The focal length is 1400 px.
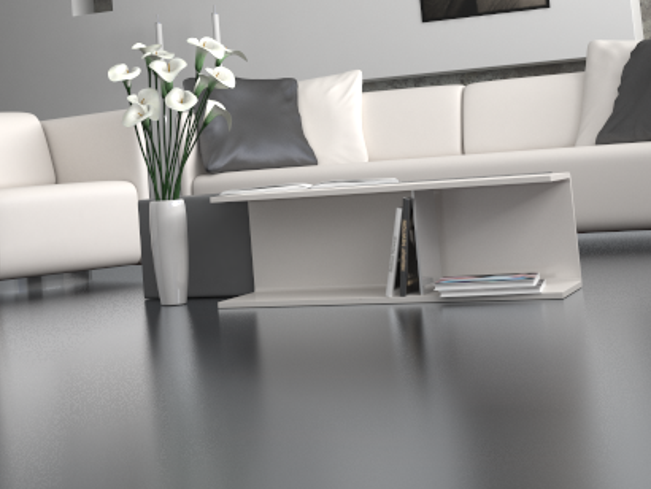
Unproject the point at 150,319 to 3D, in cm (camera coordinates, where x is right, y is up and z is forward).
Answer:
(-48, -20, 388)

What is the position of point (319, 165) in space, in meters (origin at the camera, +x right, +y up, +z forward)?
(-0.02, 0.33, 5.93)

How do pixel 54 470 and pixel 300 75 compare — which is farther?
pixel 300 75

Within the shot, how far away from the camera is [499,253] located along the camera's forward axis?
13.4 feet

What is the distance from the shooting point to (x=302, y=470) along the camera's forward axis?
1868mm

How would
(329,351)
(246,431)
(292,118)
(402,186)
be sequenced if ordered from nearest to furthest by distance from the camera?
(246,431), (329,351), (402,186), (292,118)

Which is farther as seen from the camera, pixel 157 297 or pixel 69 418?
pixel 157 297

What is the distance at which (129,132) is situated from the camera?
5.46 m

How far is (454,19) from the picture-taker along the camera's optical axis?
8.13 metres

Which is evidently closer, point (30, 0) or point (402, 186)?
point (402, 186)

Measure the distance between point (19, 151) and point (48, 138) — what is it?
6.9 inches

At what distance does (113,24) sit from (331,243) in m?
5.11

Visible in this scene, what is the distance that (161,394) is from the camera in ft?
8.40

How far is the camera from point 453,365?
270 cm

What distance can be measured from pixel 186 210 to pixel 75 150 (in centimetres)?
145

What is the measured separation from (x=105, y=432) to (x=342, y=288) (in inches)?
81.8

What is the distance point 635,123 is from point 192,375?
335 centimetres

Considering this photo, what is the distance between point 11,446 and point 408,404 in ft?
2.06

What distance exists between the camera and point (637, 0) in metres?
7.96

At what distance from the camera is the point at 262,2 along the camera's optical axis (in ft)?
28.1

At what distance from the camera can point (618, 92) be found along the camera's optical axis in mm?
5923

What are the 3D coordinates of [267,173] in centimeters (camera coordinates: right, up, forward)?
(-24, 30, 597)

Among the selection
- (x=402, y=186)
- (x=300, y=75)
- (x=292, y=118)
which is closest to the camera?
(x=402, y=186)
